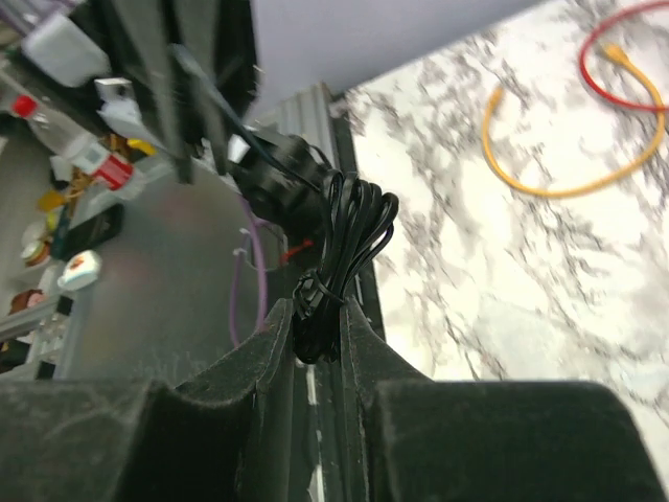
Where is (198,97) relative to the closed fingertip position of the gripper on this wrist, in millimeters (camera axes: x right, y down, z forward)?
(-45, -77, 1)

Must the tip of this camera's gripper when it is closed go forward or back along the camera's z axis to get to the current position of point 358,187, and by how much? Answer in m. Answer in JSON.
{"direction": "back", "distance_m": 0.022}

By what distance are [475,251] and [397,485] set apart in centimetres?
43.0

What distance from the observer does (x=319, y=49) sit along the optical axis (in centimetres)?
65.6

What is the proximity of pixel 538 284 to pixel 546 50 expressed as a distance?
335 millimetres

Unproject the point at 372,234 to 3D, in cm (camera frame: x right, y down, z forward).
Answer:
(1.1, -0.6, 12.8)

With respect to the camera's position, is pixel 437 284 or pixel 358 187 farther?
pixel 437 284

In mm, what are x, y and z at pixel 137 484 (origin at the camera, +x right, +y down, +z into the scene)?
(-17, 20, 35)

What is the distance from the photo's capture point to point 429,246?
46.3 cm

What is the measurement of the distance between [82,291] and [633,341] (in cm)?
78.9

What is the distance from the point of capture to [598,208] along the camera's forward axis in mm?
402

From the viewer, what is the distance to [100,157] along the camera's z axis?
0.707m

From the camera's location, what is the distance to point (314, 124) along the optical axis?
0.663 meters

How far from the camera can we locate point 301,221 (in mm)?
502

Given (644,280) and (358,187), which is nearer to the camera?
(358,187)

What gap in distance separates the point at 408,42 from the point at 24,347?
32.67 inches

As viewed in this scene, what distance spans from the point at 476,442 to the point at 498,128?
1.756ft

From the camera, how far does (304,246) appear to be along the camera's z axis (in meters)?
0.531

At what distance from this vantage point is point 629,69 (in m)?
0.458

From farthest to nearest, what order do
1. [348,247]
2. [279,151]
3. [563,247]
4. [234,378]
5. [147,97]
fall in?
[279,151] > [563,247] > [147,97] > [348,247] > [234,378]

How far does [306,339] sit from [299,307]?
1.0cm

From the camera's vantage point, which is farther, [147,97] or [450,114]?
[450,114]

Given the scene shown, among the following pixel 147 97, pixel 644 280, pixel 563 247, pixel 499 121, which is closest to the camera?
pixel 147 97

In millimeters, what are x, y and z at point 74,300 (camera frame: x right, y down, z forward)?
(-456, 82, 706)

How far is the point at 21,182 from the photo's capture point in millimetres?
2356

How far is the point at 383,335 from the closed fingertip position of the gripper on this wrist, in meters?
0.303

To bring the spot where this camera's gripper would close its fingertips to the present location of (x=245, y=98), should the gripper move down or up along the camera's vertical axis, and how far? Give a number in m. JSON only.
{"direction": "up", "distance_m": 0.097}
